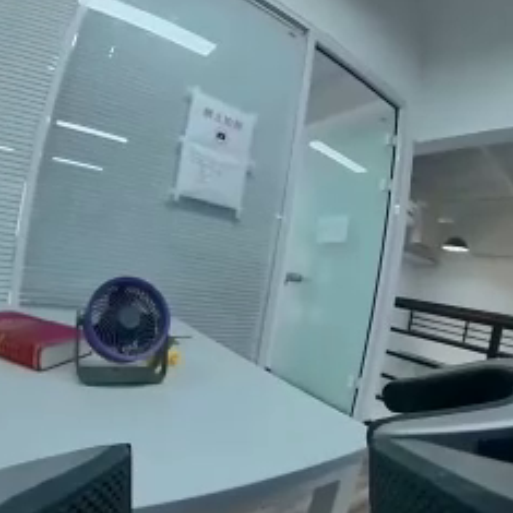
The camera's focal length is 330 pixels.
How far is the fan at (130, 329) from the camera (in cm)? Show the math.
True span ~ 15.9 cm
Edges: (79, 329), (169, 329)
Span in the image = 169 - 79 = 90 px
Depth = focal length * true span / span in the image = 330 * 15.9 / 90 = 58.3 cm
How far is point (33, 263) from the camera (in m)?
1.053
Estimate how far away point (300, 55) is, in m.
1.596
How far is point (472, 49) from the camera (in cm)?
191.1
